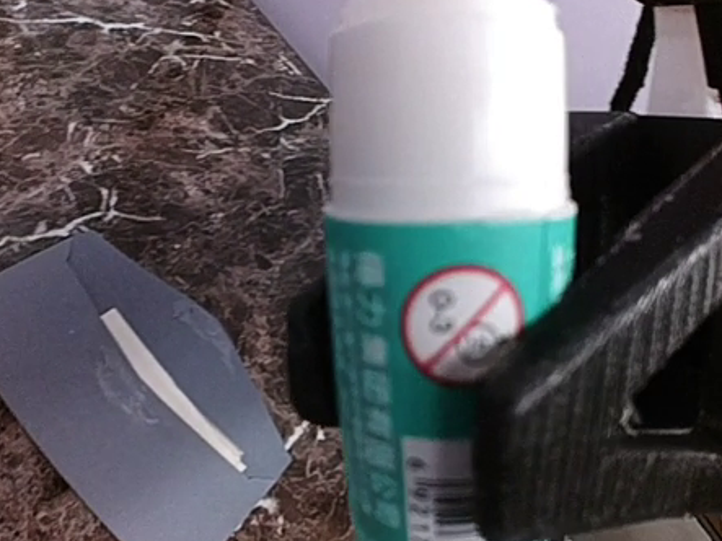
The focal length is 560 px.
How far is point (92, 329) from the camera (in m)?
0.308
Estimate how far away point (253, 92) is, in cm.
58.2
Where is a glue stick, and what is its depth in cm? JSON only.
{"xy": [450, 211], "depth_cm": 4.5}
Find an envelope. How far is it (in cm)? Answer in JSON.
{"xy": [118, 373], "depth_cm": 30.5}
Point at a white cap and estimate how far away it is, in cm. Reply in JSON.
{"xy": [447, 48], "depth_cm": 4.4}
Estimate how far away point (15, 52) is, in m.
0.361
